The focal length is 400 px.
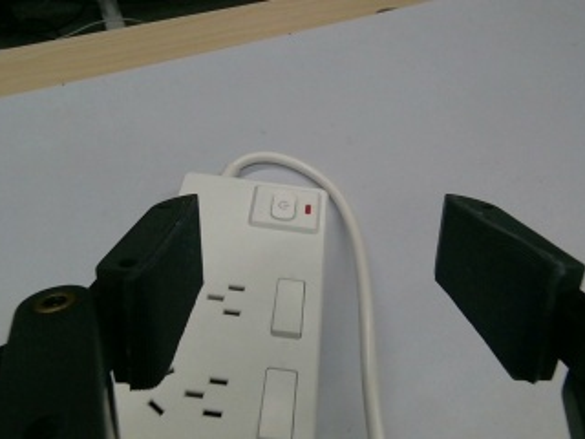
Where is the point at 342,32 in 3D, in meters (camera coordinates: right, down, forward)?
(0.048, -0.178, 0.376)

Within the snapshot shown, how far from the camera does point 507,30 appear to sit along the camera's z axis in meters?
0.399

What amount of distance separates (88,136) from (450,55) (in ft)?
1.040

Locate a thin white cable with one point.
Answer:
(364,277)

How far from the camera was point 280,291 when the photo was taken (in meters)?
0.195

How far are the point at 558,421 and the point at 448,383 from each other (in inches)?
2.14

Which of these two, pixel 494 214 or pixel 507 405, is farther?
pixel 507 405

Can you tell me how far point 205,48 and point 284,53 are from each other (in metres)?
0.081

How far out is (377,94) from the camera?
32.7 centimetres

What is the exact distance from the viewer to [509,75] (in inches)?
13.94

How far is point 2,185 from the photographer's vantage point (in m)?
0.251

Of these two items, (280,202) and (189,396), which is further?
(280,202)

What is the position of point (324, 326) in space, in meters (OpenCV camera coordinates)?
(0.017, 0.057, 0.212)

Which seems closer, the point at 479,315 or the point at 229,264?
the point at 479,315

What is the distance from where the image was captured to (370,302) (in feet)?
0.638

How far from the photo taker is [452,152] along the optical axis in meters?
0.293

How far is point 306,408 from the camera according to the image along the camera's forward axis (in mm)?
166

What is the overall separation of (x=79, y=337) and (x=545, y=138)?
349 mm
